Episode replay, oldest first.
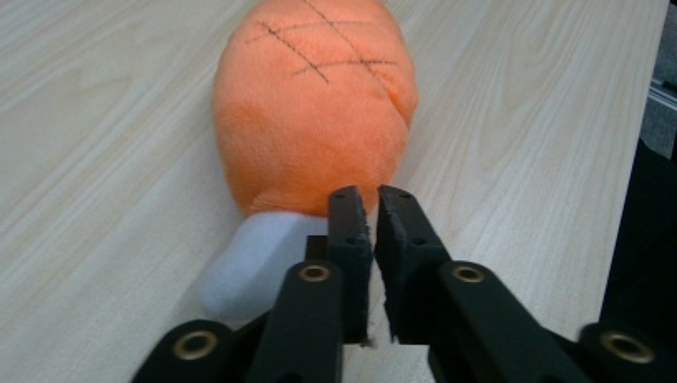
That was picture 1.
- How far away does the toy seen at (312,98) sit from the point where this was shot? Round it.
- The camera is 5 inches from the toy seen at (312,98).
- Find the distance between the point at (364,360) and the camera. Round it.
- Looks like 5 inches.
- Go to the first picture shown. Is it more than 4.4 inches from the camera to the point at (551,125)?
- Yes
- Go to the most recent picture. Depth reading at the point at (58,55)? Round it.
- 7 inches.
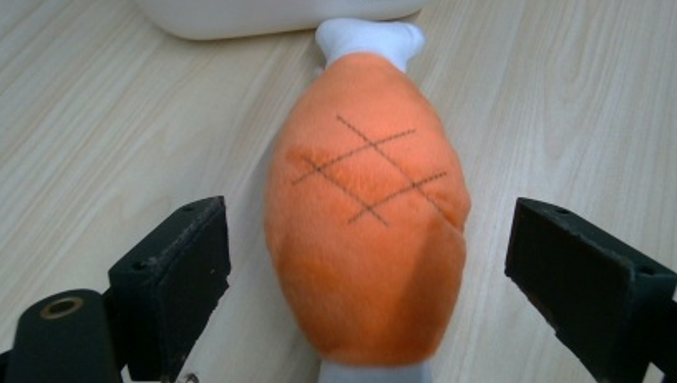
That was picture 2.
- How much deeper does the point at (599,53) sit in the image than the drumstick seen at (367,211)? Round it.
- Around 3 inches deeper.
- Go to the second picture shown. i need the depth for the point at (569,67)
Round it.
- About 8 inches from the camera.
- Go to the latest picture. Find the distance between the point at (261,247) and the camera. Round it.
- Somewhere near 6 inches.
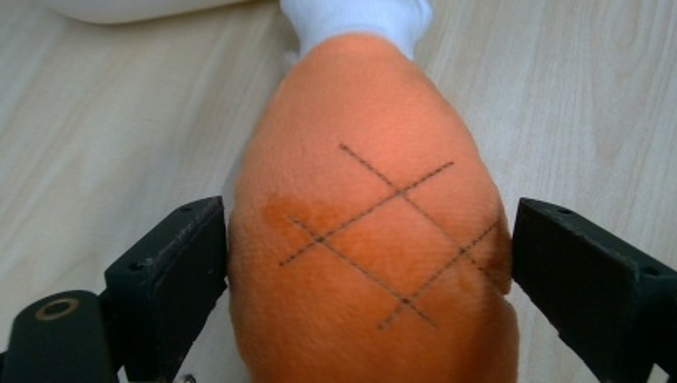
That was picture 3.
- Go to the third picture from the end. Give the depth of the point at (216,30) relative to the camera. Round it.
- Somewhere near 7 inches.
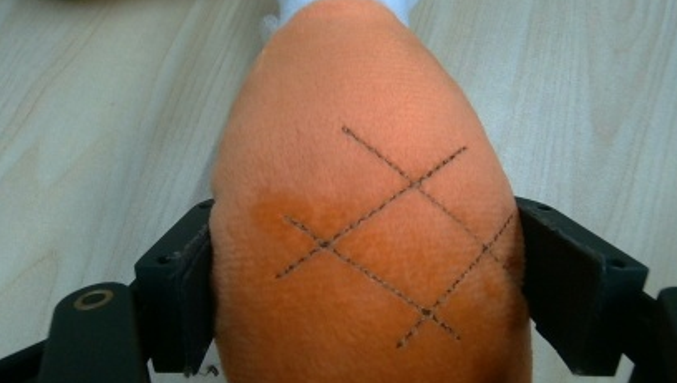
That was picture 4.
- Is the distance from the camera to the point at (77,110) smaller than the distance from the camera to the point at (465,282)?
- No
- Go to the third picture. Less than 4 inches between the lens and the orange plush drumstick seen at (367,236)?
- Yes
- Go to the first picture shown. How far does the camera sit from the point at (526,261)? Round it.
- About 6 inches from the camera.
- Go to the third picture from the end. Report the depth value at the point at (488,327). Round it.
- Estimated at 6 inches.
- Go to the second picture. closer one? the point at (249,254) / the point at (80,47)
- Looks like the point at (249,254).
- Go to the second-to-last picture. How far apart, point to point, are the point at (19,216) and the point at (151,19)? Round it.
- I'd say 4 inches.
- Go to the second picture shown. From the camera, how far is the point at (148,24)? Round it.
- I'd estimate 8 inches.
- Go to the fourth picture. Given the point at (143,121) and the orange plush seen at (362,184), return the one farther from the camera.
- The point at (143,121) is farther.
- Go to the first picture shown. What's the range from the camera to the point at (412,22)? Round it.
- 8 inches from the camera.
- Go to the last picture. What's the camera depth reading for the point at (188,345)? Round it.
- Somewhere near 3 inches.
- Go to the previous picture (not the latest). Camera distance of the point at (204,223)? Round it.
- Close to 3 inches.
